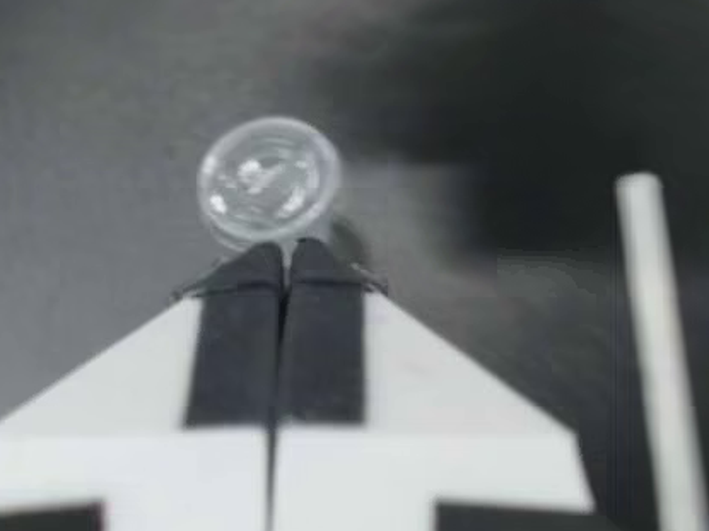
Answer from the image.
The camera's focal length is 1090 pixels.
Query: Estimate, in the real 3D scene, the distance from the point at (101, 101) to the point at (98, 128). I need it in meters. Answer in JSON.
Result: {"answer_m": 0.013}
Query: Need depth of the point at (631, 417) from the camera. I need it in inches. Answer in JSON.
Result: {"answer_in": 12.6}
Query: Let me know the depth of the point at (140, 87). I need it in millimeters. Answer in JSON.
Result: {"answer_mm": 410}
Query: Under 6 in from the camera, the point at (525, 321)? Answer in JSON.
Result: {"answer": false}
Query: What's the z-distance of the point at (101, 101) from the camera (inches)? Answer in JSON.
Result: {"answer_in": 16.1}
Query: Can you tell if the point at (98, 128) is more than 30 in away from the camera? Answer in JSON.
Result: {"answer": false}
